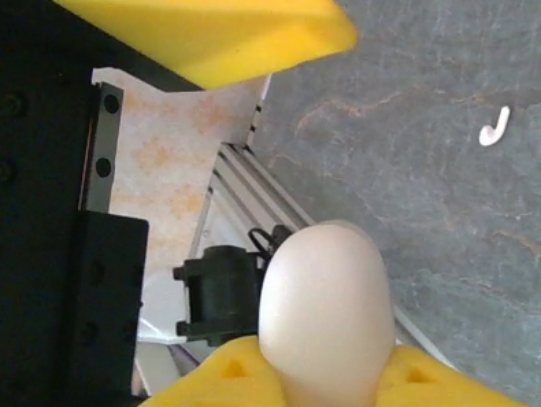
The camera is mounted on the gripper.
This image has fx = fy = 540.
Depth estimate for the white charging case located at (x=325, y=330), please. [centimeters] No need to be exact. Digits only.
8

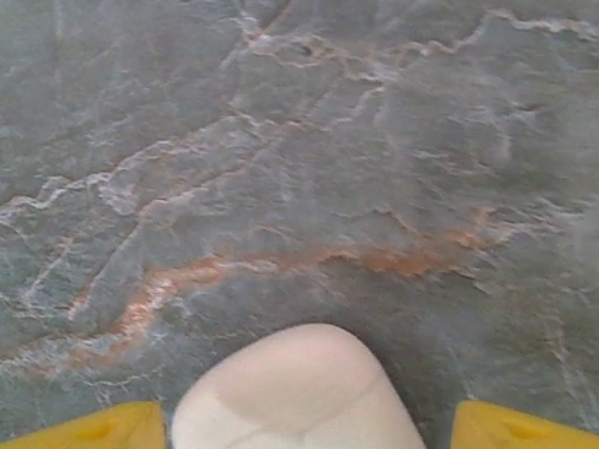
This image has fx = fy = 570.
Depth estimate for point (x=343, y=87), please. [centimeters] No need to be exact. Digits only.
11

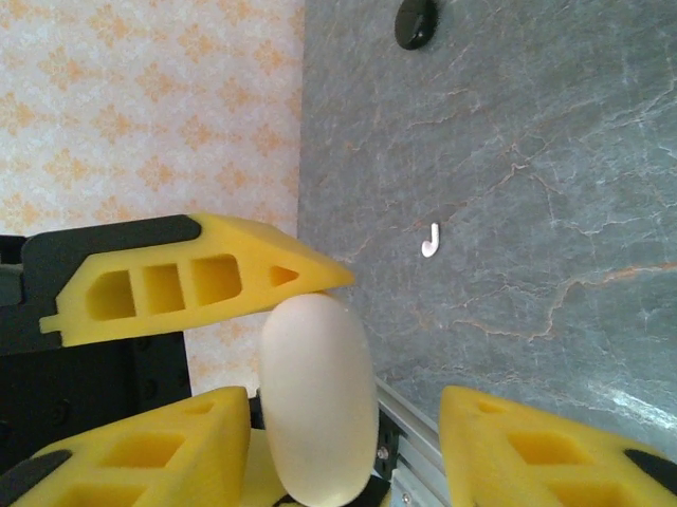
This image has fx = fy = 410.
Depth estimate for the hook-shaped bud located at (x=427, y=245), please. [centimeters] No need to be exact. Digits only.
39

